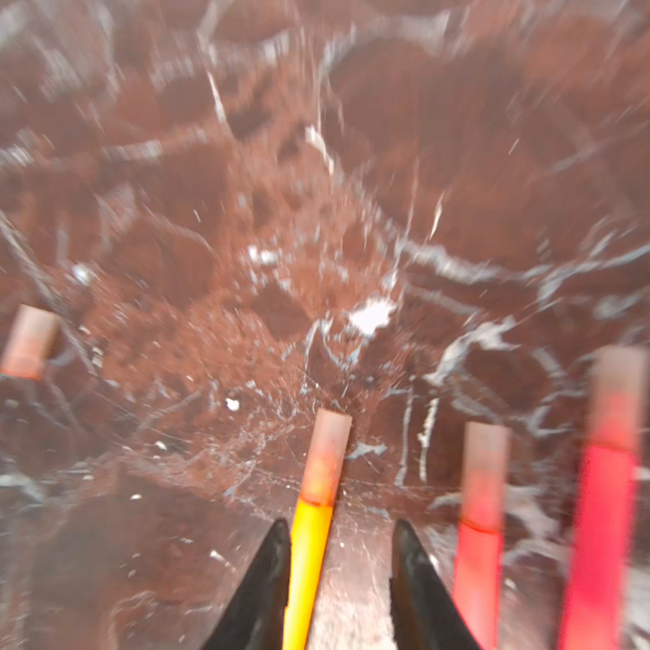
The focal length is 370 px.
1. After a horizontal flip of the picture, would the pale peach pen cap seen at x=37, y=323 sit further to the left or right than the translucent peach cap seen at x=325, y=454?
right
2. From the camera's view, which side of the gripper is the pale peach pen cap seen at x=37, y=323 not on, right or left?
right
